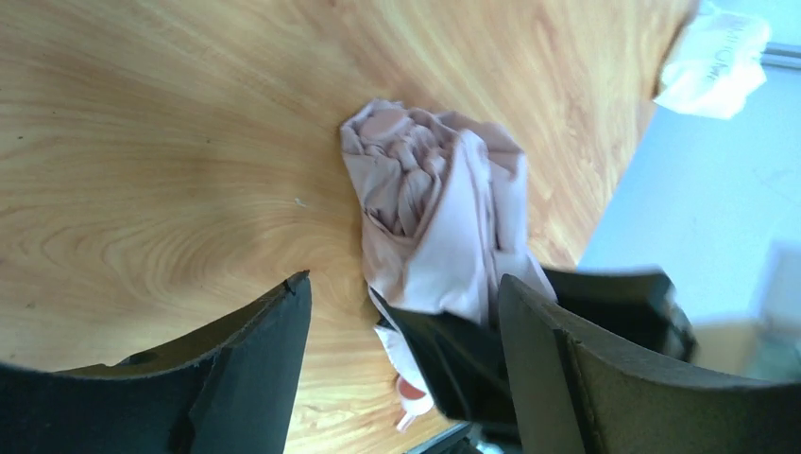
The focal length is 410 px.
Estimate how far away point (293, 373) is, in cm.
12.3
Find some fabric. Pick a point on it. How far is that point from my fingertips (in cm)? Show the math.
Where the fingertips would meet: at (403, 279), depth ~ 14.9 cm
Fabric: at (434, 165), depth ~ 15.4 cm
Ahead = object depth - fingertip depth = 15.4 - 14.9 = 0.5 cm
Right of the fingertips ~ 1.2 cm
Down from the fingertips ~ -4.2 cm
Total distance = sqrt(ahead**2 + right**2 + down**2) = sqrt(0.5**2 + 1.2**2 + (-4.2)**2) = 4.4 cm
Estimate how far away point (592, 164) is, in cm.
51.6
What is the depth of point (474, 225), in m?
0.160
